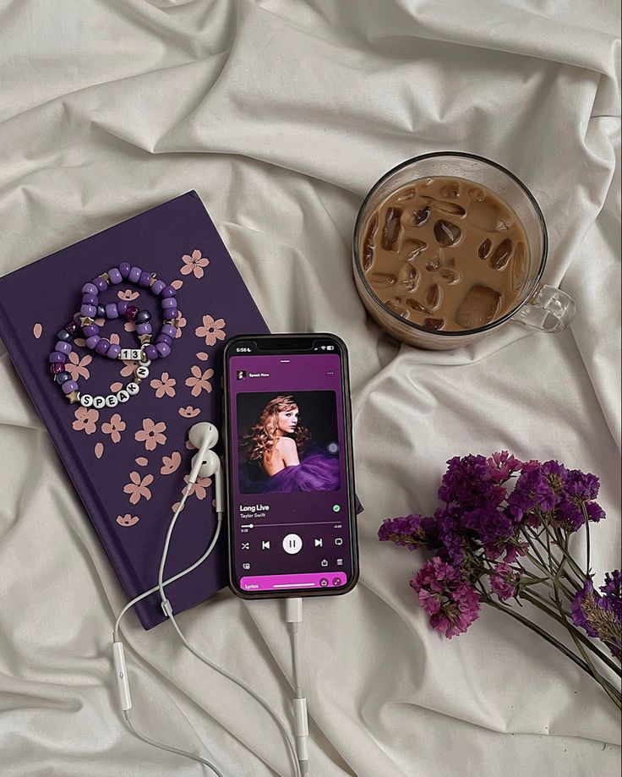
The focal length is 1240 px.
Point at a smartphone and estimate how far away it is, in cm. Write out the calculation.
Pixel: (289, 466)
Edge pixels: (284, 336), (297, 595)
Apparent span = sqrt((297 - 284)^2 + (595 - 336)^2) = 259 px
Physical span ≈ 14.3 cm
Distance = focal length * physical span / apparent span = 1240 * 14.3 / 259 = 68.5 cm
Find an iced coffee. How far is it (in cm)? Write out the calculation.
Pixel: (445, 254)
Edge pixels: (361, 232), (526, 276)
Apparent span = sqrt((526 - 361)^2 + (276 - 232)^2) = 171 px
Physical span ≈ 9.6 cm
Distance = focal length * physical span / apparent span = 1240 * 9.6 / 171 = 69.6 cm
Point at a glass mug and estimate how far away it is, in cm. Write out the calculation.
Pixel: (526, 210)
Edge pixels: (383, 177), (559, 331)
Apparent span = sqrt((559 - 383)^2 + (331 - 177)^2) = 234 px
Physical span ≈ 13.0 cm
Distance = focal length * physical span / apparent span = 1240 * 13.0 / 234 = 68.9 cm
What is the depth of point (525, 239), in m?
0.698
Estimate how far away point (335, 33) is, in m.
0.736
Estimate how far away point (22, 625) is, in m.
0.681
